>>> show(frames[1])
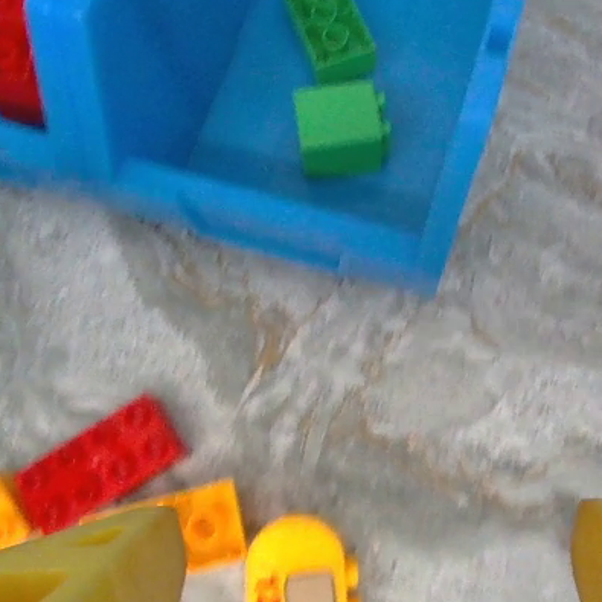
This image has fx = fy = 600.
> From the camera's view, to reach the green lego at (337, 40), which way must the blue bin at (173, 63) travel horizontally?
right
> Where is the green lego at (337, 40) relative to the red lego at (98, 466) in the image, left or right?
right
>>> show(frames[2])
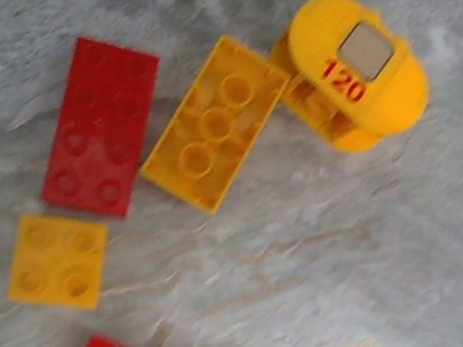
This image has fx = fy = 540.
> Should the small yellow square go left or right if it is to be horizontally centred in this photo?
right
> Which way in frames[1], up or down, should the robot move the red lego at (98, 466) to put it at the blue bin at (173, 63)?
up
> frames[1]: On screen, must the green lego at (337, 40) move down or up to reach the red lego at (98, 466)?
down
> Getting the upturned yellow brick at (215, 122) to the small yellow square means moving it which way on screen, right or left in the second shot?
left
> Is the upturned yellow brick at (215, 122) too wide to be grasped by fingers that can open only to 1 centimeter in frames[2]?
yes
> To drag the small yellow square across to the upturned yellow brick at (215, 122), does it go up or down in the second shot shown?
up
